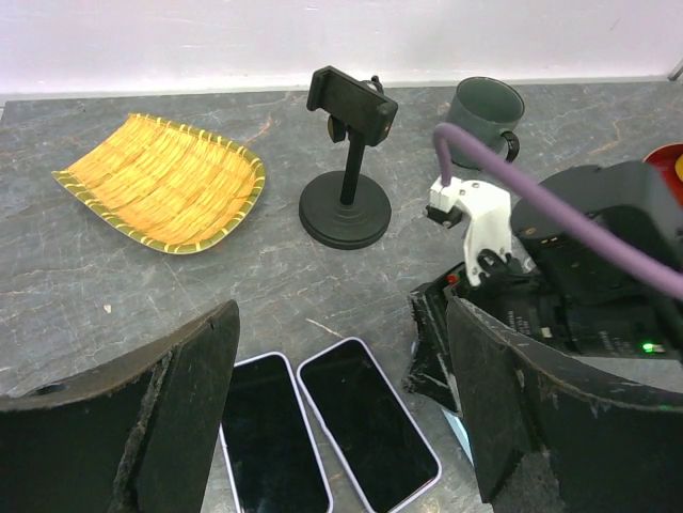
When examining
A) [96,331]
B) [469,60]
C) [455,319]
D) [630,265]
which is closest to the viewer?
[455,319]

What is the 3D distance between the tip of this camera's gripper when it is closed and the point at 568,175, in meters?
0.150

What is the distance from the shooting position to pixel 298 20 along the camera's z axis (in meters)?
0.573

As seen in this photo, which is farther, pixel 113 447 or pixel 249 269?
pixel 249 269

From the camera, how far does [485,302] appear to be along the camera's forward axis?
28.6 cm

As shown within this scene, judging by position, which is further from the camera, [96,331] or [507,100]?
[507,100]

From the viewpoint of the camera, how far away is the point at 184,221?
0.470m

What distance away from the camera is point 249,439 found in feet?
1.181

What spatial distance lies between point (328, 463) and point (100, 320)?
26.0cm

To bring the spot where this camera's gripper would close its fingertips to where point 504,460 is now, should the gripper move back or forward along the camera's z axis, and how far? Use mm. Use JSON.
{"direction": "back", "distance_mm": 53}

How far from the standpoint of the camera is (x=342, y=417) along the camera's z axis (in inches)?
14.88

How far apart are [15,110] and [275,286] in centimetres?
43.1

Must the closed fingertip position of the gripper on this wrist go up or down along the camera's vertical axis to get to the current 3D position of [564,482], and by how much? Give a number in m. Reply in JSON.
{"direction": "down", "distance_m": 0.020}

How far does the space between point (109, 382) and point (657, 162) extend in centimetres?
76.1

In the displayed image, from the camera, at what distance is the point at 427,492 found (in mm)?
364

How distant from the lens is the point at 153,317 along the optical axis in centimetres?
41.8

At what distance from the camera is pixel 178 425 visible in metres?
0.096

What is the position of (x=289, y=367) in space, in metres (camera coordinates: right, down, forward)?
(-0.055, 0.103, 0.398)

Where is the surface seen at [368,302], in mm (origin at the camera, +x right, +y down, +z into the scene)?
(23, 49, 454)

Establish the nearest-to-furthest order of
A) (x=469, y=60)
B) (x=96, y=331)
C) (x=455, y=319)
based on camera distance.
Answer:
1. (x=455, y=319)
2. (x=96, y=331)
3. (x=469, y=60)

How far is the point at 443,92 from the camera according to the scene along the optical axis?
665 millimetres

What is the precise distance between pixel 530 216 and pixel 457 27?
533 millimetres

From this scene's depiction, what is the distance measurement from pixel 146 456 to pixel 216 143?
1.573 ft

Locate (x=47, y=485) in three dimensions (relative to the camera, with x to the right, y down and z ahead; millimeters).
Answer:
(-42, 32, 58)

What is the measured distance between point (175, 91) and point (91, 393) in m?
0.624

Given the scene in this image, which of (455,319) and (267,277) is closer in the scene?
(455,319)

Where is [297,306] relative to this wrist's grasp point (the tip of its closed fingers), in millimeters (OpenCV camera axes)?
(-52, 32, 293)
